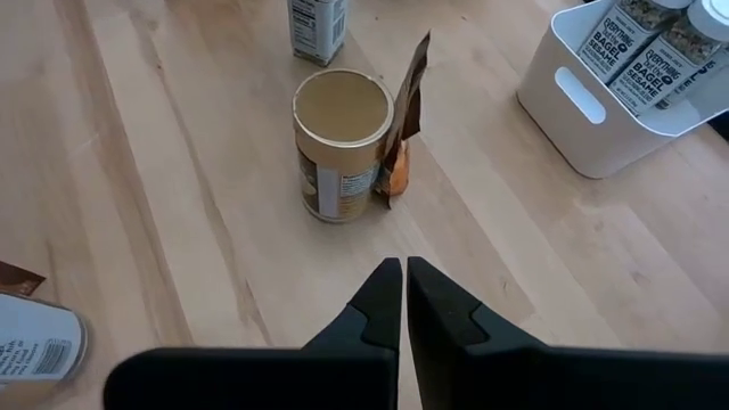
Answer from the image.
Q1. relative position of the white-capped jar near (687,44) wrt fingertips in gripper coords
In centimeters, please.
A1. right by 25.5 centimeters / up by 7.5 centimeters / forward by 23.7 centimeters

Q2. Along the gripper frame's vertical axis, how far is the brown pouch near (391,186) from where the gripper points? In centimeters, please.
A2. down by 2.5 centimeters

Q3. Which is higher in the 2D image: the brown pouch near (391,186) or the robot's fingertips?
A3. the brown pouch near (391,186)

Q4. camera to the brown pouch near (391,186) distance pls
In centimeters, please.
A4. approx. 27.0 centimeters

